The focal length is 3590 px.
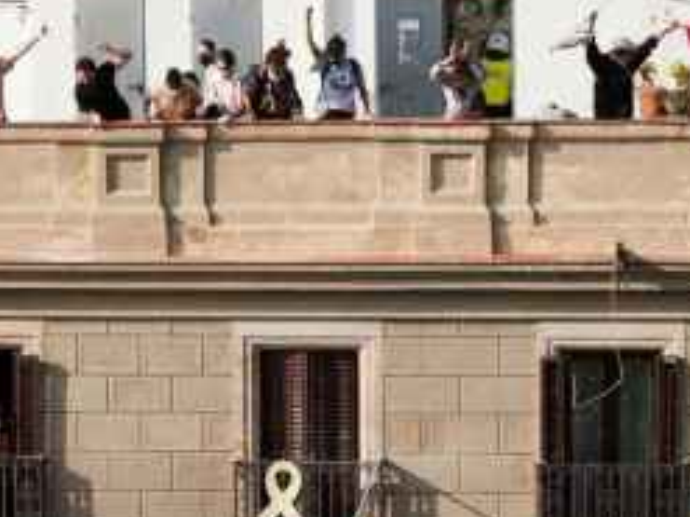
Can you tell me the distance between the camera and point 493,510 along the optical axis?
30.9 metres

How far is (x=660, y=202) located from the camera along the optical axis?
101 ft

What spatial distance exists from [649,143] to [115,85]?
6.42 metres

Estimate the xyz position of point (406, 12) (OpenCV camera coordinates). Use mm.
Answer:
(644, -2572, 37598)

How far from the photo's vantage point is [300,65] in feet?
124

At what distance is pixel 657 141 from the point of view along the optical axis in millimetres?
30751

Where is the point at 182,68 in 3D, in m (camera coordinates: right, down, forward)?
(-1.71, -2.01, 37.92)

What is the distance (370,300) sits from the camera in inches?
1207

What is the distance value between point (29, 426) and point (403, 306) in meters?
3.40

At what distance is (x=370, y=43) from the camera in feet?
124

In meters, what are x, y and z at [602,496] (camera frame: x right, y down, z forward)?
(2.17, 2.01, 30.60)

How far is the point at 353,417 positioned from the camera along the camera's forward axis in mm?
30954

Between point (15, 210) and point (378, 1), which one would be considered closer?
point (15, 210)

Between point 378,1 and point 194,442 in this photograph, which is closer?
point 194,442

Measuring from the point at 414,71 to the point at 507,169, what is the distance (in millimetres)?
7094

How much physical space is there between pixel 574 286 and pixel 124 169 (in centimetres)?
398

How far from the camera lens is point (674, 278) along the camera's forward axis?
30.5 metres

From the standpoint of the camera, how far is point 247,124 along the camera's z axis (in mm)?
30777

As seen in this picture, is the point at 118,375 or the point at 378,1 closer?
the point at 118,375

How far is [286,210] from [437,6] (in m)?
7.08

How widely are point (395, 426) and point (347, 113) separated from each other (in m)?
3.33
